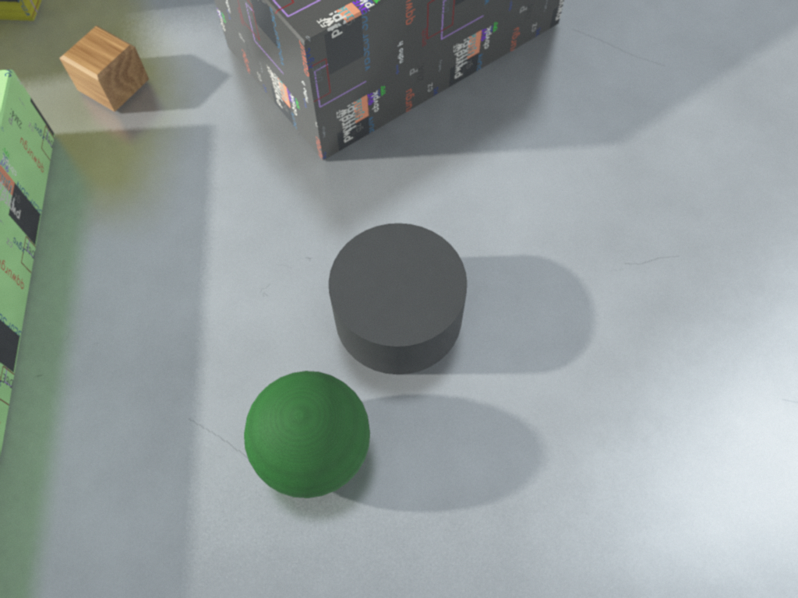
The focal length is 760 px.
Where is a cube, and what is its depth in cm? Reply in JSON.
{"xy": [105, 68], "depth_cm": 30.7}
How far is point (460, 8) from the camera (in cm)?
29.0
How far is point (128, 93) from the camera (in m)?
0.32
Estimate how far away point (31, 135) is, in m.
0.30
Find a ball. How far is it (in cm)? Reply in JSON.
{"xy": [307, 434], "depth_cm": 22.1}
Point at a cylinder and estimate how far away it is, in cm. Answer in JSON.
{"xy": [397, 297], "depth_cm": 25.5}
